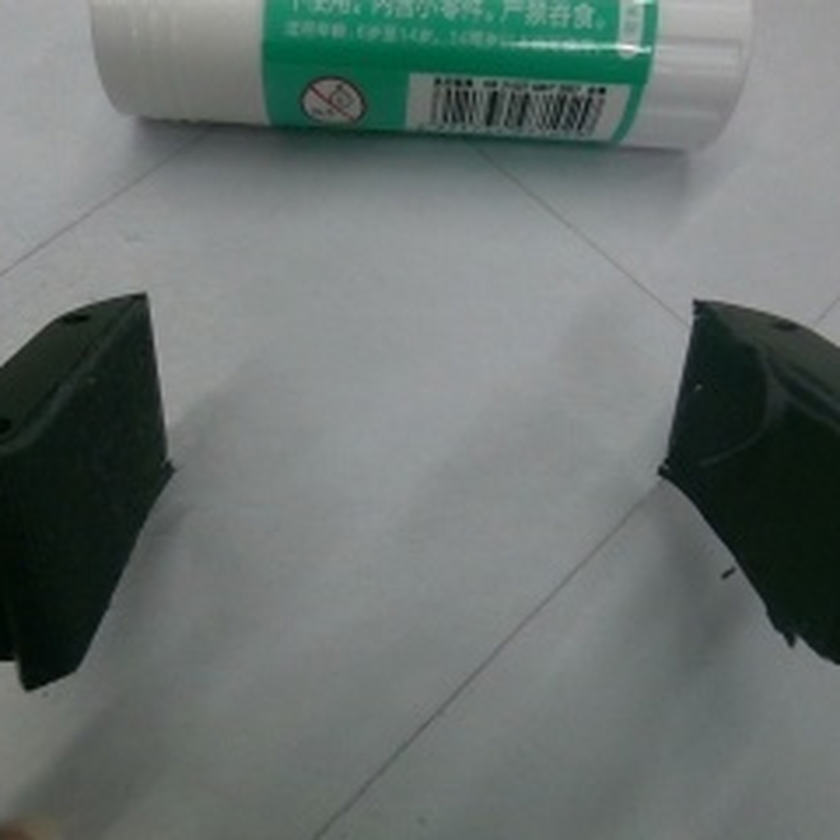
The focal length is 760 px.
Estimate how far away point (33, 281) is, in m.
0.12
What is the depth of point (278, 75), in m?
0.11
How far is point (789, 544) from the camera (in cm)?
8.0
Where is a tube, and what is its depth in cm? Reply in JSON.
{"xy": [421, 71], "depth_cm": 11.2}
